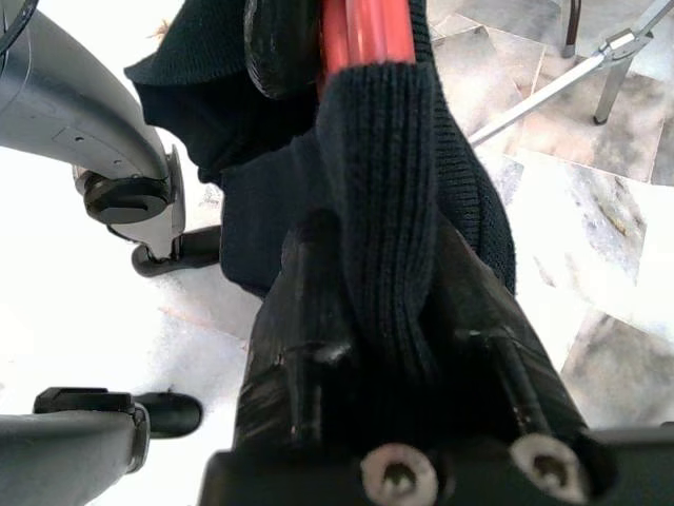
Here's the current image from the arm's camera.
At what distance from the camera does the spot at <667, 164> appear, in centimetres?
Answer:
Looks like 97.8 centimeters.
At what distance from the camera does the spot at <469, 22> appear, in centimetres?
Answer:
Looks like 99.4 centimeters.
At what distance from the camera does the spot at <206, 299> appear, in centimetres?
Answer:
Looks like 73.9 centimeters.
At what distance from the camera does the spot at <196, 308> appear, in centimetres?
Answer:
Looks like 73.3 centimeters.
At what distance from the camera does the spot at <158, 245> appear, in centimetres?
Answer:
Looks like 60.0 centimeters.
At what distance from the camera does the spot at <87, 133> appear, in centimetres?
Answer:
Looks like 32.2 centimeters.
